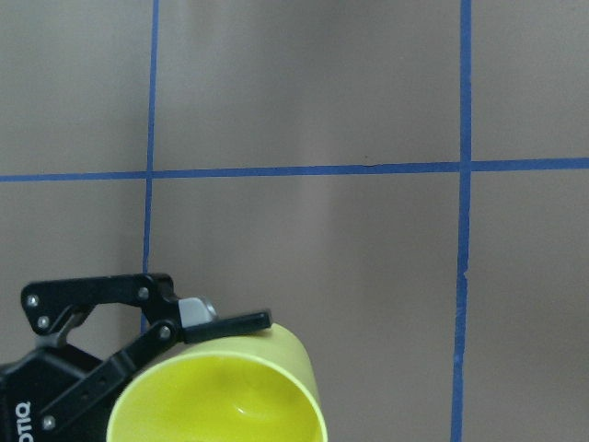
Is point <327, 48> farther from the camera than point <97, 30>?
No.
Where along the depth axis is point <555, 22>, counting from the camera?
Roughly 38.1 cm.
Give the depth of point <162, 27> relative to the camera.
Roughly 54.3 cm.
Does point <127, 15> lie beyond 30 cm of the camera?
Yes.
